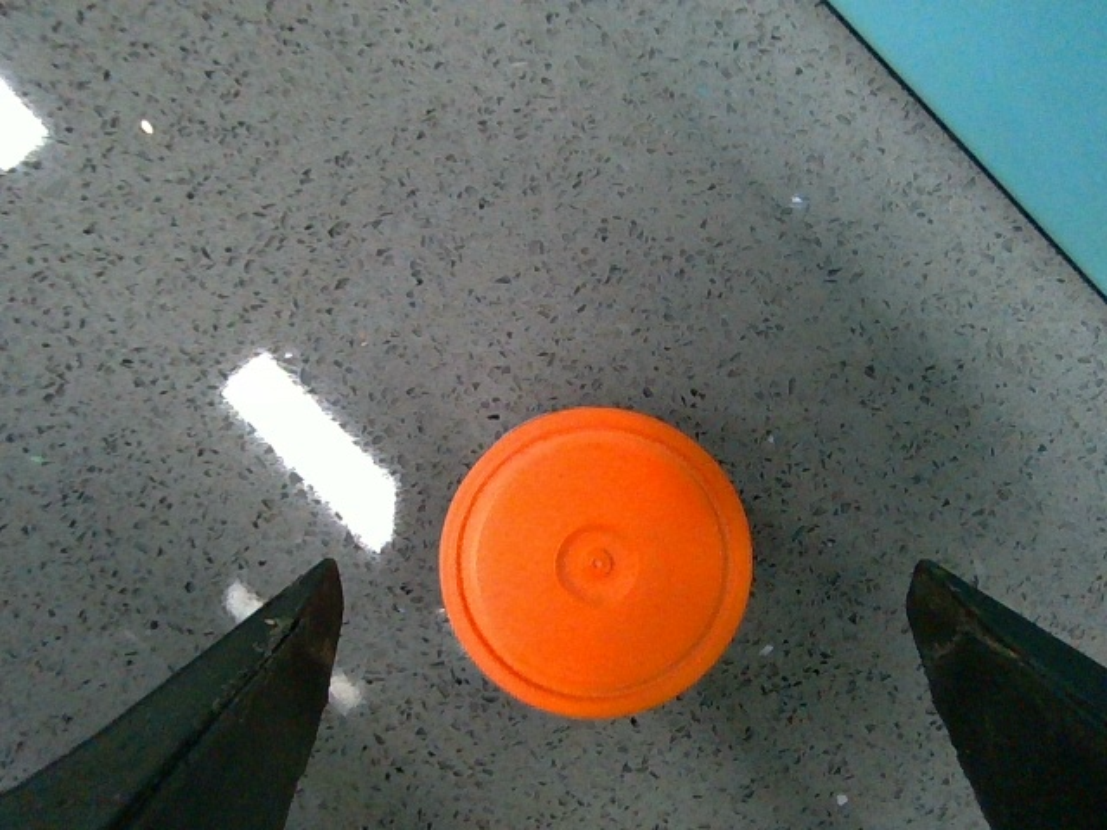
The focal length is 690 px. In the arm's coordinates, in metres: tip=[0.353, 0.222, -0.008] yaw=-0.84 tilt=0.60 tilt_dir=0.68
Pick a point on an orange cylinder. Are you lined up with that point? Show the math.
Orange cylinder: at (597, 561)
Going straight down, the gripper lands at: (608, 577)
Error right in the picture ≈ -0.002 m
Error up in the picture ≈ 0.003 m
Picture right, in the arm's axes = (cos(yaw), sin(yaw)) = (cos(-0.84), sin(-0.84)) = (0.667, -0.745)
Picture up, in the arm's axes = (-sin(yaw), cos(yaw)) = (0.745, 0.667)
Move = error right × picture right + error up × picture up = -0.002 × (0.667, -0.745) + 0.003 × (0.745, 0.667) = (0.001, 0.003) m
New position = tip + move = (0.353, 0.222) + (0.001, 0.003) = (0.354, 0.225) m
Distance to move = √(0.001² + 0.003²) = 0.003 m
Lined up (within 0.02 m)? 0.003 < 0.02, so yes
